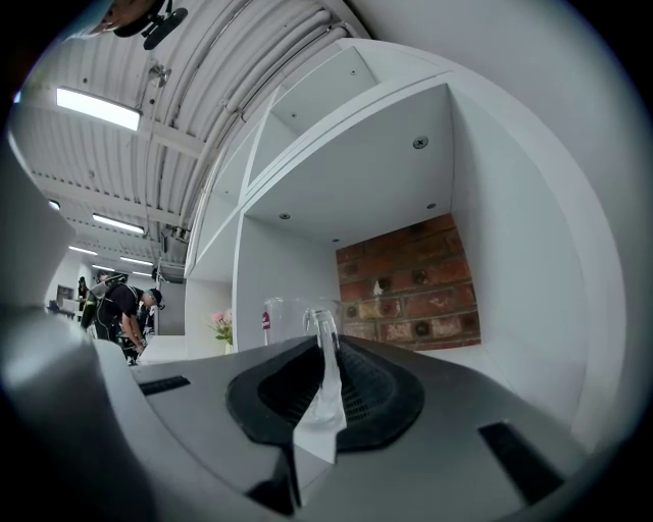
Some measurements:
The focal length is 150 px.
Operator: Which one's further back, pixel 323,270 or pixel 464,225?
Robot: Pixel 323,270
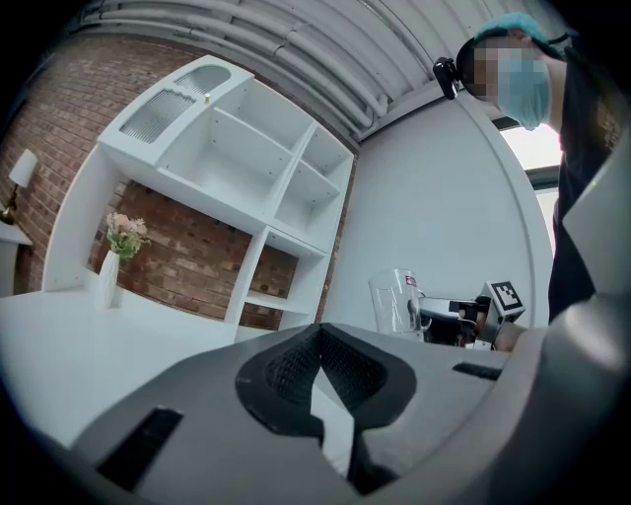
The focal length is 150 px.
Operator: Which one's further back, pixel 399,161 or pixel 279,286?
Robot: Pixel 399,161
